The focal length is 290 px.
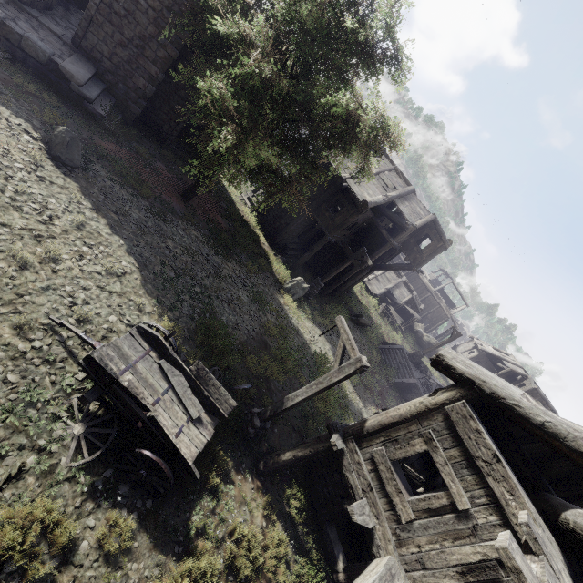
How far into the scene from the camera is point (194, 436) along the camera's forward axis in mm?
6402

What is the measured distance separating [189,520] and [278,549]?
8.70 ft

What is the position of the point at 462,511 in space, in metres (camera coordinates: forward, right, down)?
(5.41, 3.17, 4.09)

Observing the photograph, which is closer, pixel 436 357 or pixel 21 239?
pixel 436 357

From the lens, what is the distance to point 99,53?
12969 mm

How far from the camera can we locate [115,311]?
7.53 meters

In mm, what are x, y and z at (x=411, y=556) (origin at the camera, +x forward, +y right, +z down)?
(5695, 2340, 5170)

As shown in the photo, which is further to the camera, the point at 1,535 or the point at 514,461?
the point at 514,461

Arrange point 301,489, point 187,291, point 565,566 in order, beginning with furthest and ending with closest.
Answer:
point 187,291
point 301,489
point 565,566

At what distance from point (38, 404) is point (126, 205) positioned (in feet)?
25.3

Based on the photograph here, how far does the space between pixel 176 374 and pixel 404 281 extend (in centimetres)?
3908

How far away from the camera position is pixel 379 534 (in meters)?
6.09

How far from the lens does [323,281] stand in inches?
765

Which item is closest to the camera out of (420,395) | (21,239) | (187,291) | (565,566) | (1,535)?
(1,535)

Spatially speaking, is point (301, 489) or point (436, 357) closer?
point (436, 357)

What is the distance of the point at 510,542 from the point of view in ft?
10.6

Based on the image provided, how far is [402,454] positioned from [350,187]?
15.1 meters

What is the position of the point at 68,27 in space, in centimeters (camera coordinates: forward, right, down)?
(1349, -1031, -1221)

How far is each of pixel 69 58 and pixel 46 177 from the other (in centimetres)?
741

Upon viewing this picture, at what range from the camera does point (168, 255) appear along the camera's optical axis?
35.5ft

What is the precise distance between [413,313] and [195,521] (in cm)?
3449

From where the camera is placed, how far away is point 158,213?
38.8 feet

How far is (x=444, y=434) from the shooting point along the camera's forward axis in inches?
232
